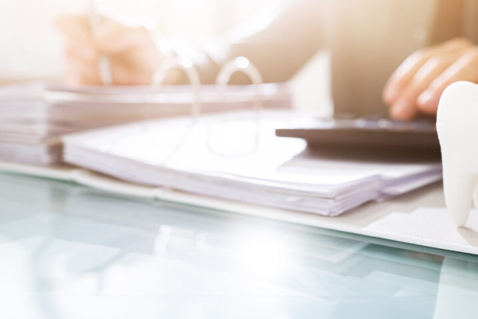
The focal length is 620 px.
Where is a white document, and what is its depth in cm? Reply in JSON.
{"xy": [243, 162], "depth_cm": 41.2}
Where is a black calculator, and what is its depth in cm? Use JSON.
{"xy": [367, 134], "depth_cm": 45.6}
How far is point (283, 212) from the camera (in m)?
0.368
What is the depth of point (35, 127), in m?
0.512
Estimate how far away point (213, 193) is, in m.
0.398
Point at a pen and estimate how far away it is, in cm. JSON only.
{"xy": [96, 24], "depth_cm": 67.3}
